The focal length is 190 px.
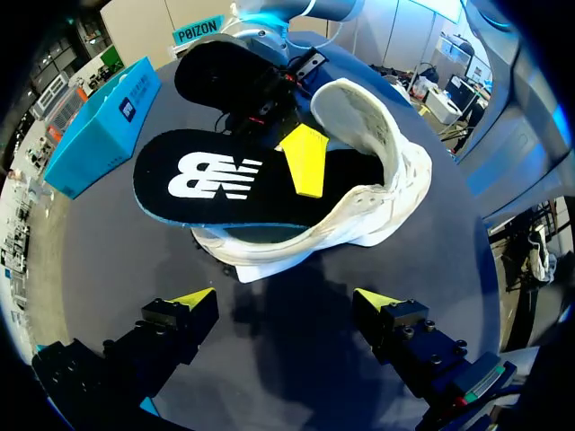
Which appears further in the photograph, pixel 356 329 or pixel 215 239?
pixel 356 329

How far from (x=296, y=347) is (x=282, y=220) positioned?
158 mm

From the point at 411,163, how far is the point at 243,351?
278mm

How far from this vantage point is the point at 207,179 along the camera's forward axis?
0.273 ft

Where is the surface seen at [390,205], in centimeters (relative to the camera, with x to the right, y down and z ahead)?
(10.2, -1.4, 16.6)

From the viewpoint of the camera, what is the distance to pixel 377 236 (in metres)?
0.195

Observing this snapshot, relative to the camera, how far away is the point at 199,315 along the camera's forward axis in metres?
0.078

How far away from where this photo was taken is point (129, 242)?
0.225 meters

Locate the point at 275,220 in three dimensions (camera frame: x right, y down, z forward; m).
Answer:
(-0.006, 0.000, 0.102)

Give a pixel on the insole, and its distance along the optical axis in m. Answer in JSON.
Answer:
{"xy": [216, 175], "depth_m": 0.087}

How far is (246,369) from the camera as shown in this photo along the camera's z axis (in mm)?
165

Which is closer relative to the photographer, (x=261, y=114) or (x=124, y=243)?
(x=261, y=114)

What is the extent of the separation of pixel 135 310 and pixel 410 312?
315mm

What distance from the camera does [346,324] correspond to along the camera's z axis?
0.181 metres

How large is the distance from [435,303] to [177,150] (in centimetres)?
30.8

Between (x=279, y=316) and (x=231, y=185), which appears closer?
(x=231, y=185)

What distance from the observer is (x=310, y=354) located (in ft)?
0.561

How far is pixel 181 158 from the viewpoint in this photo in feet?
0.254
